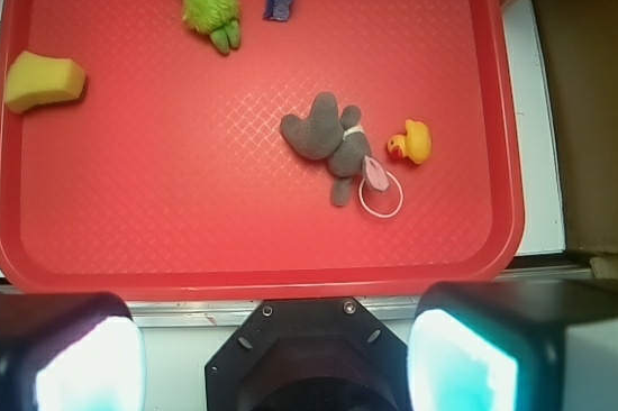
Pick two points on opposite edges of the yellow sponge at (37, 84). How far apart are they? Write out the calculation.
True size ≈ 6.4 cm
Edge pixels: (6, 79), (83, 93)
Apparent size = √((83 - 6)² + (93 - 79)²) = 78 px
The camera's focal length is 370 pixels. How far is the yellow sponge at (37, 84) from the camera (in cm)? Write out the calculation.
Distance from the camera = focal length × true size / apparent size = 370 × 6.4 / 78 = 30.4 cm
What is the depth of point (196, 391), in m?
0.30
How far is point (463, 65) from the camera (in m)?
0.31
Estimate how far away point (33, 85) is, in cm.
28.7
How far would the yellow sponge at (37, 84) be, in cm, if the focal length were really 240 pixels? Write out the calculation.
Distance from the camera = focal length × true size / apparent size = 240 × 6.4 / 78 = 19.7 cm
